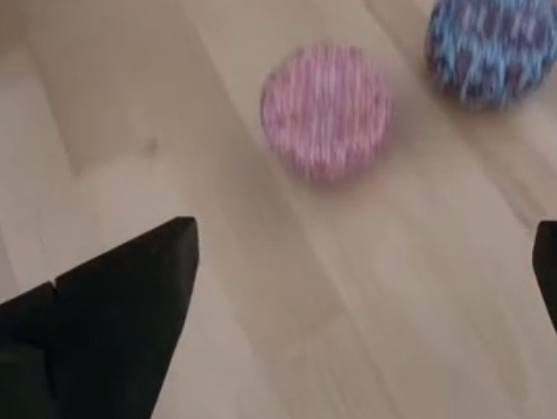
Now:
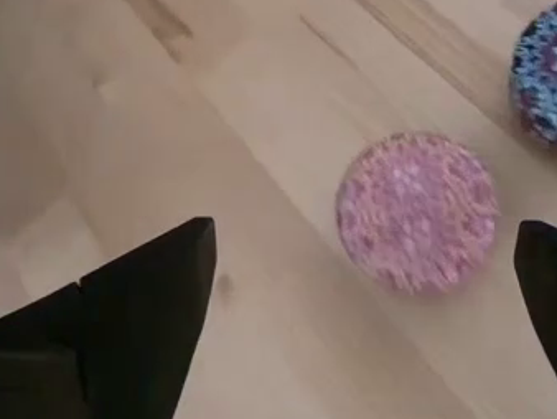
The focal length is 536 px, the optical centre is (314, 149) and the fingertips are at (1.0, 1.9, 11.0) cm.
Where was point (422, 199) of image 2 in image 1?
[333, 96]
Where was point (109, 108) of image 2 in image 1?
out of view
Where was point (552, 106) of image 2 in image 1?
[452, 50]
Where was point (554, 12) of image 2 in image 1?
out of view
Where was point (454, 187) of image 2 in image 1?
[360, 90]
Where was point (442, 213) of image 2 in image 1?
[346, 109]
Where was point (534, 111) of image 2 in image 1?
[438, 53]
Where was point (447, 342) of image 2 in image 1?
[325, 221]
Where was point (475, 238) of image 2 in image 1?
[366, 134]
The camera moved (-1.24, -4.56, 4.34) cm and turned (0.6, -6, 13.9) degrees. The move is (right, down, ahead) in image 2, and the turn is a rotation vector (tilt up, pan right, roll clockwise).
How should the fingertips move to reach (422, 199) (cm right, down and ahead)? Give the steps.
Match in image 1: (333, 96)
Lens distortion: small
With the camera's turn undone = (333, 96) rotated by (-0.6, 6, -13.9) degrees = (376, 91)
Disparity in y = 91 - 199 = -108 px
Pixels from centre = 91 - 149 = -58 px
Depth = (focal length * move down - pixels from centre * move ahead) / disparity = (536 * (-4.56) - (-58) * 4.34) / (-108) = (-2444.16 - (-251.72)) / (-108) = -2192.44 / (-108) = 20.3 cm
Right of the camera = (x - centre x) * depth / focal length = (422 - 314) * 20.3 / 536 = 4.1 cm
Down from the camera = (y - centre y) * depth / focal length = (199 - 149) * 20.3 / 536 = 1.9 cm
From the fingertips = (right, down, depth) - fingertips = (4.1, 1.9, 20.3) - (1.0, 1.9, 11.0) = (3.1, 0.0, 9.3) cm
Is that point where the fingertips would close? no
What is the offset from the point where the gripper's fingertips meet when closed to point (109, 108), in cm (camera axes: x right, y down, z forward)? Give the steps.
Match in image 1: out of view, so can't triangulate
Depth by eye ≈ 31.1 cm
Right of the camera = (x - centre x) * depth / focal length = (109 - 314) * 31.1 / 536 = -11.9 cm
Down from the camera = (y - centre y) * depth / focal length = (108 - 149) * 31.1 / 536 = -2.4 cm
From the fingertips = (right, down, depth) - fingertips = (-11.9, -2.4, 31.1) - (1.0, 1.9, 11.0) = (-12.9, -4.3, 20.1) cm
Is that point where the fingertips would close? no
